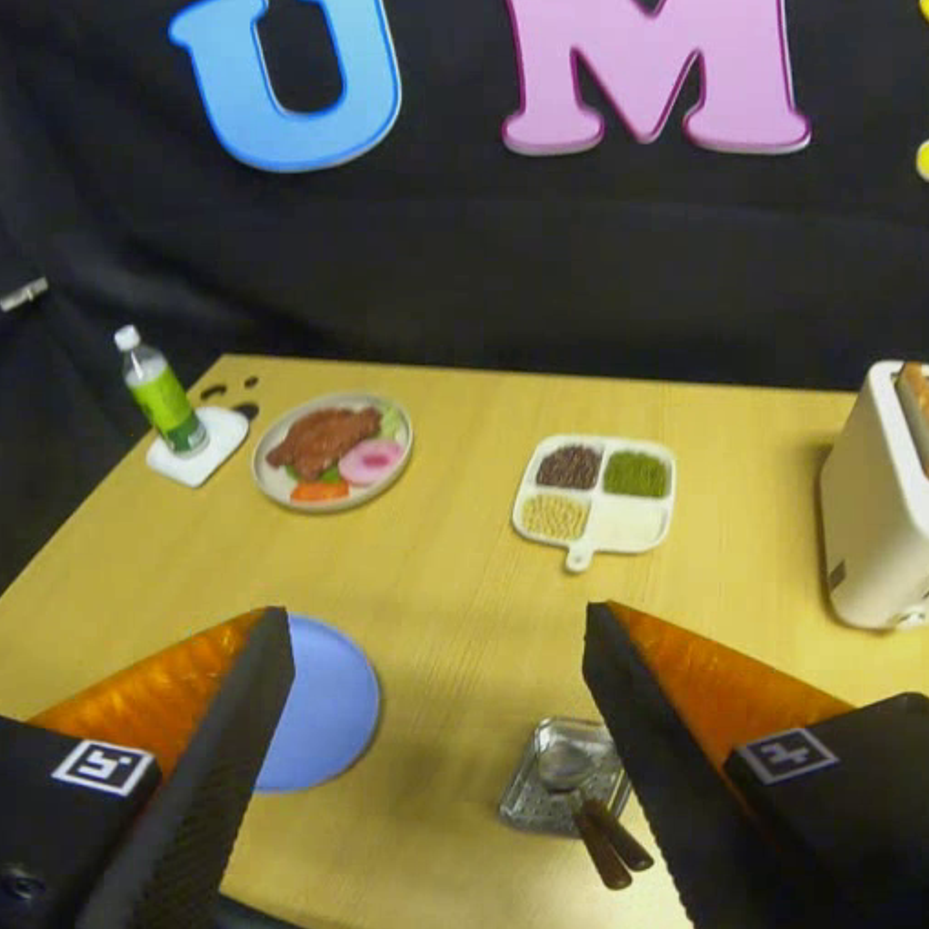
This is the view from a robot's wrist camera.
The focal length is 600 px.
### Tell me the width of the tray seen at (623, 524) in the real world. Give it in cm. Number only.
16.3

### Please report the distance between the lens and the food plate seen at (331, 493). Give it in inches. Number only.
26.0

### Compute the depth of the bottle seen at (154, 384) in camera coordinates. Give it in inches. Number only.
27.7

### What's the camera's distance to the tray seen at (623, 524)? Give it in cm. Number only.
54.6

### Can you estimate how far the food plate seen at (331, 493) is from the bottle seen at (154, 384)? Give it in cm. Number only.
28.4

